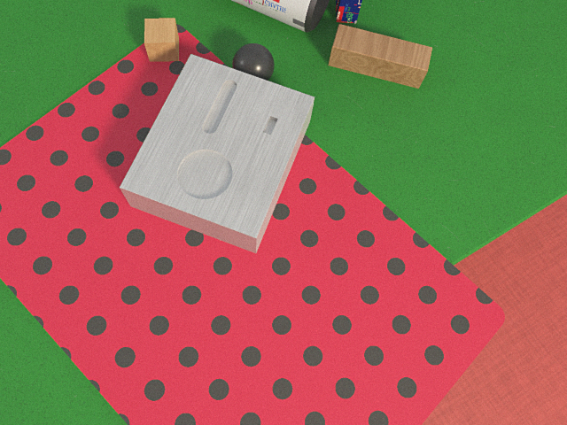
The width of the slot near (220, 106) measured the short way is 13 mm.
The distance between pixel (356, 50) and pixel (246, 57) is 106 mm.
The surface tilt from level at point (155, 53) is 90 degrees.
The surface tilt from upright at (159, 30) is 90 degrees.
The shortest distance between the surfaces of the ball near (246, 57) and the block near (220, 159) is 6 mm.
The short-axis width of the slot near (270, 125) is 7 mm.
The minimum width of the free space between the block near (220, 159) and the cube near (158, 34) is 29 mm.
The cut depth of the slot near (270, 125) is 6 mm.
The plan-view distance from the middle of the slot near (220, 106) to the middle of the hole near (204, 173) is 65 mm.
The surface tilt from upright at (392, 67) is 0 degrees.
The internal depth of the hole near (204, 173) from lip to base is 4 mm.
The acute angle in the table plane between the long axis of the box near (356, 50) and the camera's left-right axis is 15 degrees.
